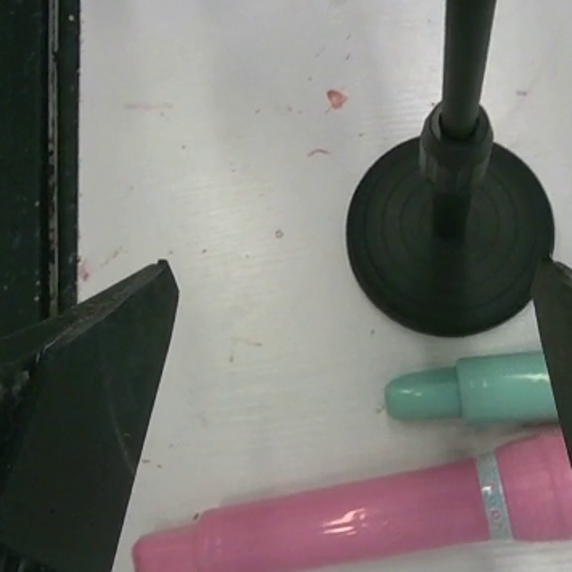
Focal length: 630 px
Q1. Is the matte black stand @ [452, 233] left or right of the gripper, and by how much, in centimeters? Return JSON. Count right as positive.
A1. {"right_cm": 4.4}

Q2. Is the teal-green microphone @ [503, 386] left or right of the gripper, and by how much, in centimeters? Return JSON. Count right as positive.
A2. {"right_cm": 6.4}

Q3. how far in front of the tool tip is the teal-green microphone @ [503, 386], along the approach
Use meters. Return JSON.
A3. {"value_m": 0.038}

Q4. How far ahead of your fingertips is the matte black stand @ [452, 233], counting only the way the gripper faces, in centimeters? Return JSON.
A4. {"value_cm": 11.1}

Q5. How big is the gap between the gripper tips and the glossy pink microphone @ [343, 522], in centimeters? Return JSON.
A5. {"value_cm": 17.8}

